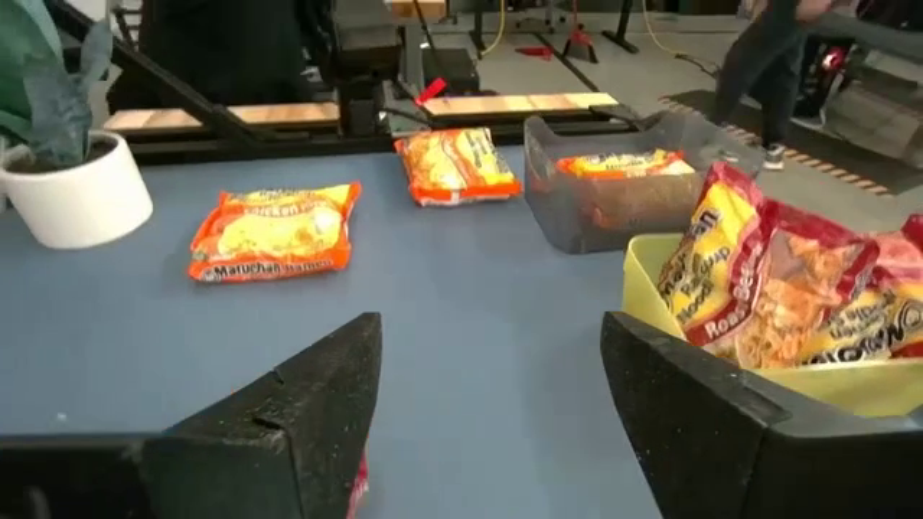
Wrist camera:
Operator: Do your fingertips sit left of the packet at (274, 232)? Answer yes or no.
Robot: no
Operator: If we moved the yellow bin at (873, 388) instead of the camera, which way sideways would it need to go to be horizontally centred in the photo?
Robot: left
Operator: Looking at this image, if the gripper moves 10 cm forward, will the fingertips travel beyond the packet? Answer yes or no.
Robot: no
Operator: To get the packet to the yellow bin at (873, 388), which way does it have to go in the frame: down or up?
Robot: down
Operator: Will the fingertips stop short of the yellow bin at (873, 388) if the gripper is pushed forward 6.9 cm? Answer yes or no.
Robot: yes
